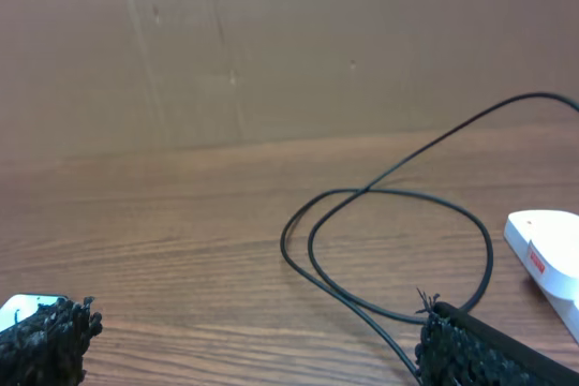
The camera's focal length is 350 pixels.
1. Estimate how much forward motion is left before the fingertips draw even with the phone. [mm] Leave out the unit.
199
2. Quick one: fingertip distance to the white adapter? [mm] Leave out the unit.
279
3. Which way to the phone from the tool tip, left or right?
left
